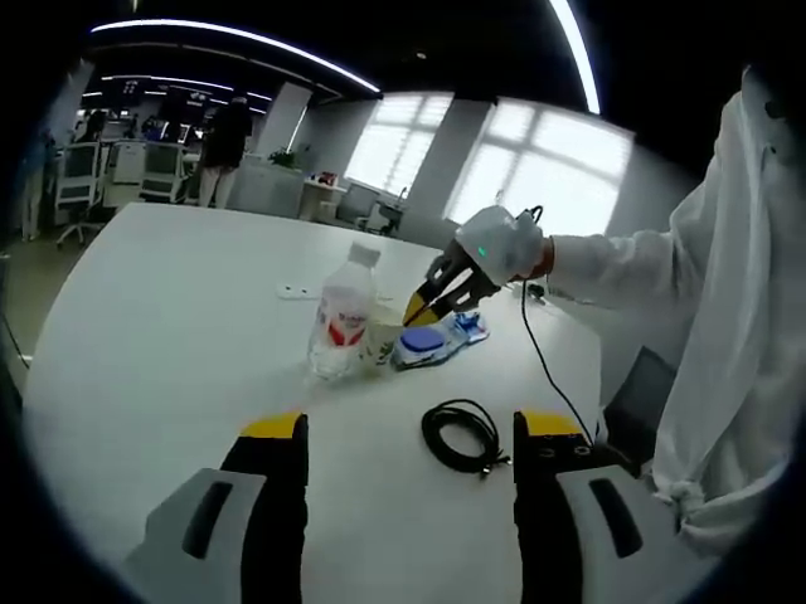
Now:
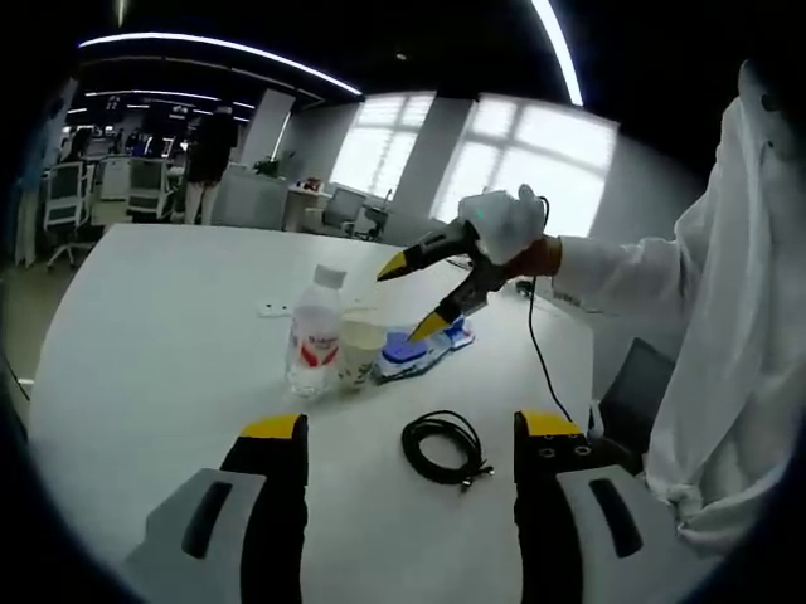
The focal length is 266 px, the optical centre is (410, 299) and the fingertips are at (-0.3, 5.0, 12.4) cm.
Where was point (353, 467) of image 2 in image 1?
[372, 450]
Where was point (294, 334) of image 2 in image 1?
[322, 311]
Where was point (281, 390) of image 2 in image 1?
[302, 373]
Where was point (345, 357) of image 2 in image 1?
[370, 338]
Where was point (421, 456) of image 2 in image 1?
[441, 443]
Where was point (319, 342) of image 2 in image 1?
[349, 320]
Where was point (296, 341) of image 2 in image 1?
[324, 319]
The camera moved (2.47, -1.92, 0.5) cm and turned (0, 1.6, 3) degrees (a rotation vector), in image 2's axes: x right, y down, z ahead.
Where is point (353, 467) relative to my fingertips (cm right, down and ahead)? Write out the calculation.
In image 1: (372, 450)
Lens distortion: too large to triangulate
Depth ≈ 24.1 cm
Right of the camera ≈ -6.2 cm
Down from the camera ≈ 18.2 cm
Offset = (right, down, depth) - fingertips = (-6.2, 18.2, 24.1) - (-0.3, 5.0, 12.4) = (-5.9, 13.2, 11.7) cm
Between the fingers? no
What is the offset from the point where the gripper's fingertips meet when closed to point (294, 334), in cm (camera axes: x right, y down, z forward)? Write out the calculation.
In image 1: (322, 311)
Lens distortion: too large to triangulate
Depth ≈ 27.5 cm
Right of the camera ≈ -13.0 cm
Down from the camera ≈ 3.9 cm
Offset = (right, down, depth) - fingertips = (-13.0, 3.9, 27.5) - (-0.3, 5.0, 12.4) = (-12.7, -1.1, 15.1) cm
Between the fingers? no
